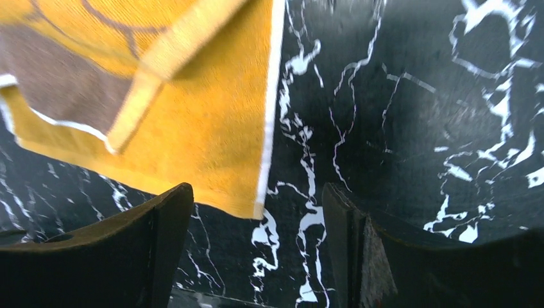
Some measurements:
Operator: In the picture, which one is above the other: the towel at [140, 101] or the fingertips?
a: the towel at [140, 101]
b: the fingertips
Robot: a
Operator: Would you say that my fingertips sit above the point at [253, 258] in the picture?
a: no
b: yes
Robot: b
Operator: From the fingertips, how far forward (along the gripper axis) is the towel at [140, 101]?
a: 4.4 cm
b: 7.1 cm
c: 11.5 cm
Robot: b
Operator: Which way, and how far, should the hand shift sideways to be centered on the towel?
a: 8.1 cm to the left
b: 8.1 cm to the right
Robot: a
